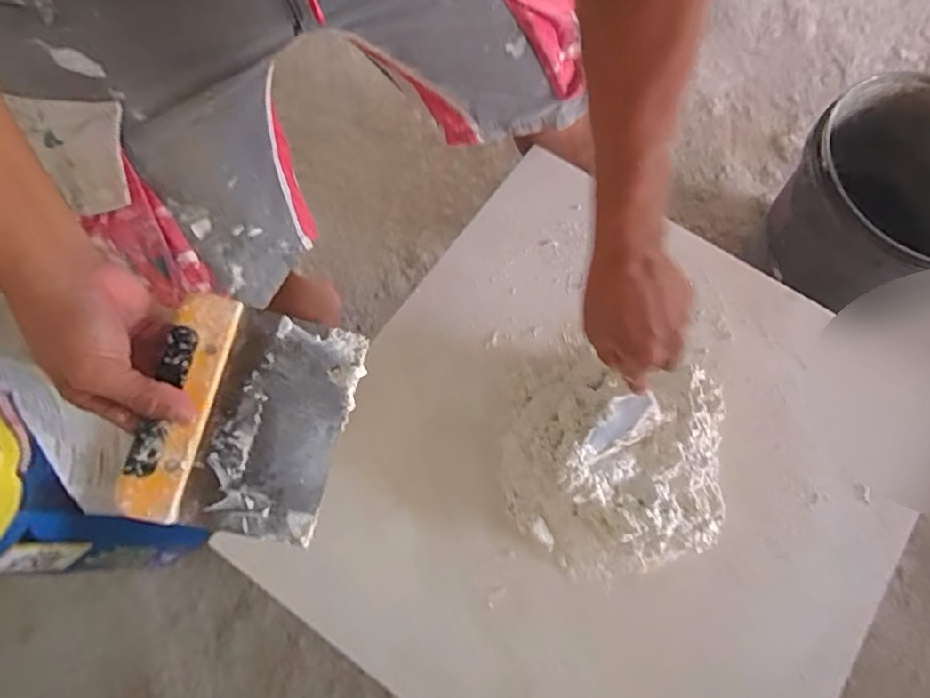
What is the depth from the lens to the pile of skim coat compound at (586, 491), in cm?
56.9
